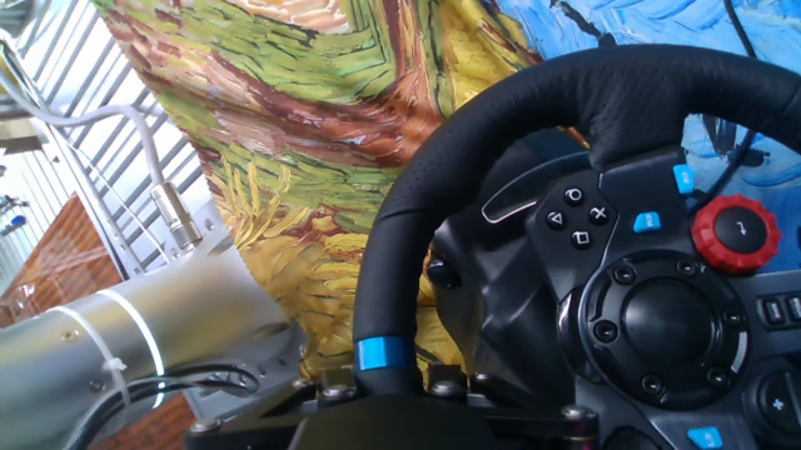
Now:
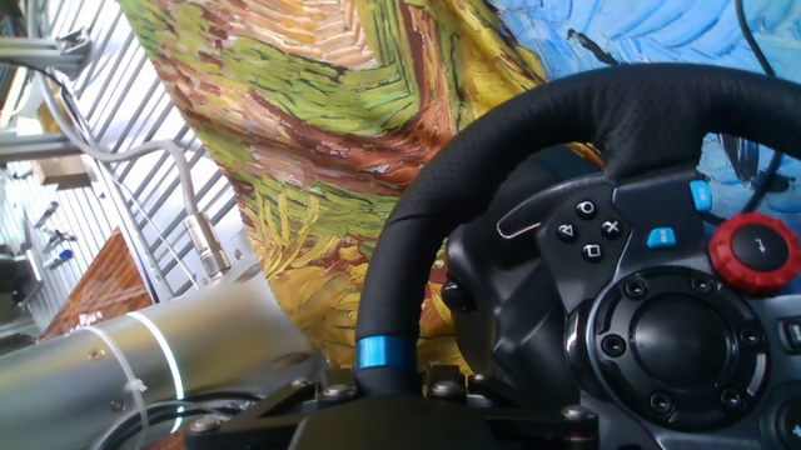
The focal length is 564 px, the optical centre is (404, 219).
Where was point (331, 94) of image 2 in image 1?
[301, 58]
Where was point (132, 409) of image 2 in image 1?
[112, 388]
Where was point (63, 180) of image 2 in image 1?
[11, 144]
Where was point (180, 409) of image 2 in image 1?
[162, 385]
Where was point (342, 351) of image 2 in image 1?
[317, 319]
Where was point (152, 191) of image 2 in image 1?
[111, 158]
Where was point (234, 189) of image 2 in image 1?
[199, 156]
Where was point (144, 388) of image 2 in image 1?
[123, 366]
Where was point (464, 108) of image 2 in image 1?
[443, 77]
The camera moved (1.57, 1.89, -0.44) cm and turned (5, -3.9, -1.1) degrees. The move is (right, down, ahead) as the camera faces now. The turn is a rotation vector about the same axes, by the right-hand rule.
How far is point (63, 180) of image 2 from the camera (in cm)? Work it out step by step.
Match in image 1: (11, 144)
Lens distortion: small
With the camera's turn undone = (11, 144) rotated by (-5, 3.9, 1.1) degrees = (69, 189)
Disparity in y = 189 - 180 = 9 px, too small to triangulate
Estimated depth ≈ 112.2 cm
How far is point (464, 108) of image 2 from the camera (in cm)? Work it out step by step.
Match in image 1: (443, 77)
Lens distortion: small
With the camera's turn undone = (443, 77) rotated by (-5, 3.9, 1.1) degrees = (483, 129)
Disparity in y = 129 - 108 = 21 px
Pixels from centre = 129 - 219 = -90 px
Depth = (focal length × move down - pixels from centre × move ahead) / disparity = (564 × 1.89 - (-90) × (-0.44)) / 21 = (1065.96 - 39.6) / 21 = 1026.36 / 21 = 48.9 cm
